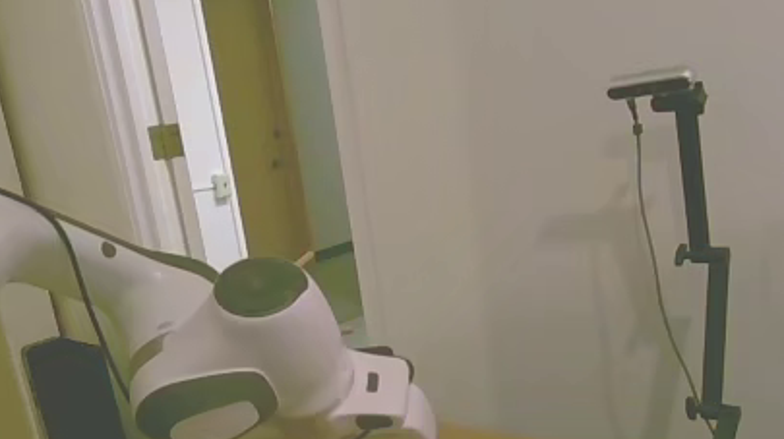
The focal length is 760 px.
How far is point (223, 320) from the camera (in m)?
0.572
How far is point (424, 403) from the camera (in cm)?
71.6
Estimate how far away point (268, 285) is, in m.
0.581
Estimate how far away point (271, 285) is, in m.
0.581
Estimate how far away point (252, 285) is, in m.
0.581
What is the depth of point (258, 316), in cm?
56.4
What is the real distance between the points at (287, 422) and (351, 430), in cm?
5.7
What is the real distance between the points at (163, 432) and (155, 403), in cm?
2.6
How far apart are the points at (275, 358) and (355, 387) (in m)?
0.104
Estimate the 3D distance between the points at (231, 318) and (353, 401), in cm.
15.1
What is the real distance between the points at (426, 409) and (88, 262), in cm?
32.2
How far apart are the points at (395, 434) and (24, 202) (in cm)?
37.1
